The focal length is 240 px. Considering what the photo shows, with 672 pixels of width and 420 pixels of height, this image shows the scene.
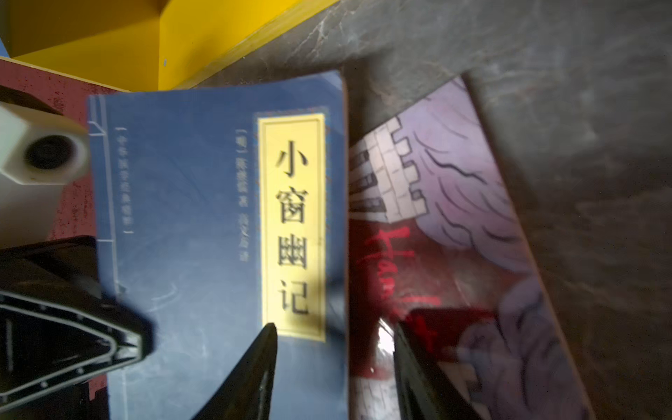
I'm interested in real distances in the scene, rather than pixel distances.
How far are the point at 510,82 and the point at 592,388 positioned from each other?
0.086 m

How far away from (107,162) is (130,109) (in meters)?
0.029

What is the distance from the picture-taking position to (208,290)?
0.112 meters

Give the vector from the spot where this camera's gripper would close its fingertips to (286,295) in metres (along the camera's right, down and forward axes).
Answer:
(-0.019, -0.013, 0.009)

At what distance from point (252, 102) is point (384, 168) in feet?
0.211

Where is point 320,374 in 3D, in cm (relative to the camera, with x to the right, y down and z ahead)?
(-0.5, 6.8, 10.0)

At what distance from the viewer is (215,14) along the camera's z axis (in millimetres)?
201

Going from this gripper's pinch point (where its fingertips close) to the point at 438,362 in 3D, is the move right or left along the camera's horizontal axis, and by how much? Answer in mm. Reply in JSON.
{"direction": "right", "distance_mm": 39}

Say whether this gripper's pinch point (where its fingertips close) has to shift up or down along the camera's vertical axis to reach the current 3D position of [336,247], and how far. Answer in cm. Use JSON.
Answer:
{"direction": "up", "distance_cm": 3.4}

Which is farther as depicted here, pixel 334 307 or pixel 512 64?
pixel 334 307

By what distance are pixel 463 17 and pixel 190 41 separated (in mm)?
263

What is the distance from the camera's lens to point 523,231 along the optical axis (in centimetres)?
7.4

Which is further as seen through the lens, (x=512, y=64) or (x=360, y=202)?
(x=360, y=202)

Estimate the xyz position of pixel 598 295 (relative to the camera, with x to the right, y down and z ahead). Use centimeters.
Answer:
(7.2, 2.3, 6.3)

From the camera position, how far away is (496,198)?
7.4 centimetres

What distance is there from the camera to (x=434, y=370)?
0.070 m

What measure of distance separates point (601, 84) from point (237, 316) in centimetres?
14.7

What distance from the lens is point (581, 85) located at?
6.6 centimetres

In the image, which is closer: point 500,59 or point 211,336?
point 500,59

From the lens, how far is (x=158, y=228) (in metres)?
0.117

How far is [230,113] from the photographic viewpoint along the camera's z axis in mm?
108

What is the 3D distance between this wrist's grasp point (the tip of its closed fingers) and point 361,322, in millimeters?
20

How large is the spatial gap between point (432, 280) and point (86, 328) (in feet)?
0.523

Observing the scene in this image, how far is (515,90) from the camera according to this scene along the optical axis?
7.5cm

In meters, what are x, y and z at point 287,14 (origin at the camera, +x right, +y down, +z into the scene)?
(-0.026, -0.105, 0.140)
